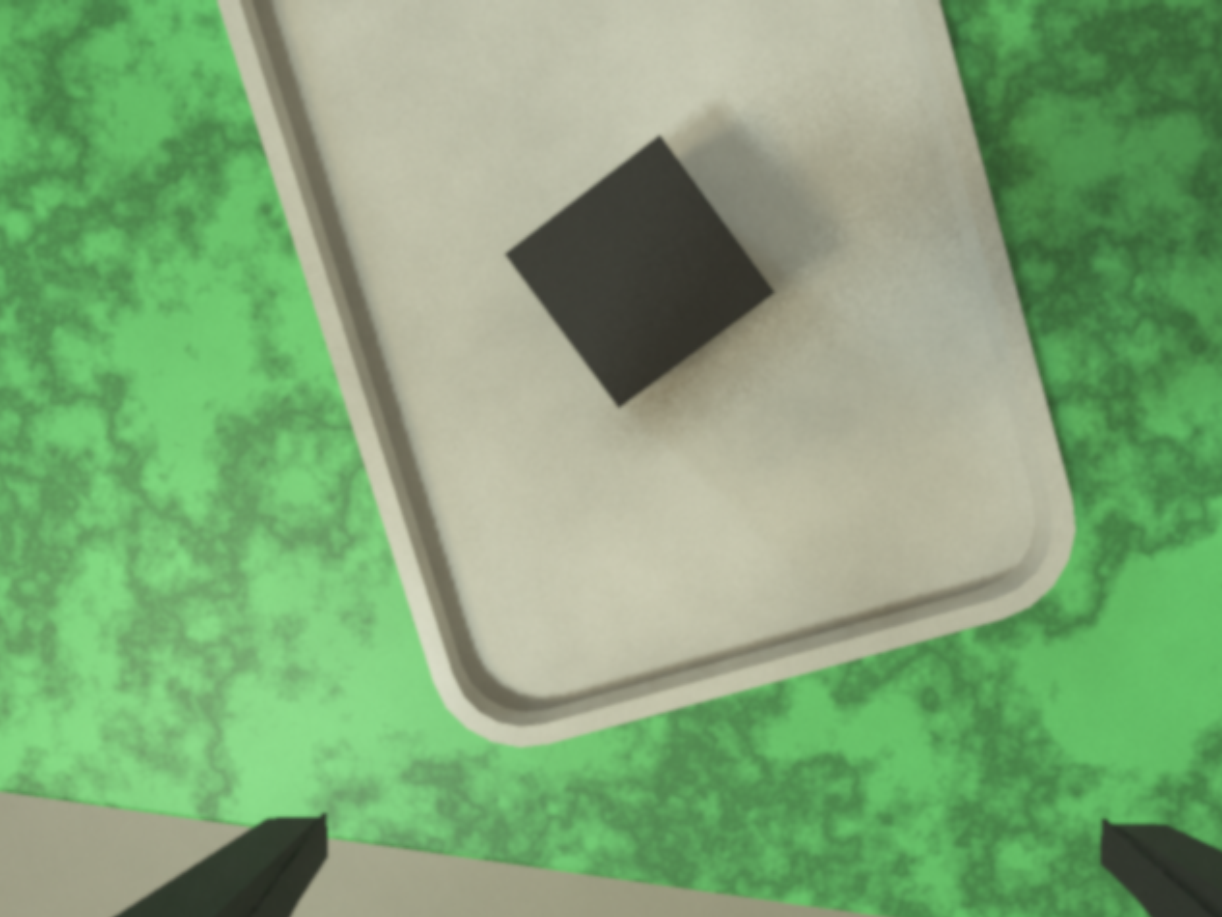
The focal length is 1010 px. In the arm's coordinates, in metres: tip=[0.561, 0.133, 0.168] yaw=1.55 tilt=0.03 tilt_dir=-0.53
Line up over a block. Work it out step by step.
Block: at (639, 273)
Spot straight below the gripper: (675, 617)
Offset right in the picture ≈ -0.009 m
Offset up in the picture ≈ 0.077 m
Picture right, in the arm's axes = (cos(yaw), sin(yaw)) = (cos(1.55), sin(1.55)) = (0.021, 1.000)
Picture up, in the arm's axes = (-sin(yaw), cos(yaw)) = (-1.000, 0.021)
Move = offset right × picture right + offset up × picture up = -0.009 × (0.021, 1.000) + 0.077 × (-1.000, 0.021) = (-0.077, -0.007) m
New position = tip + move = (0.561, 0.133) + (-0.077, -0.007) = (0.484, 0.126) m
Length of the move = √((-0.077)² + (-0.007)²) = 0.077 m
Lined up already (within 0.02 m)? 0.077 ≥ 0.02, so no
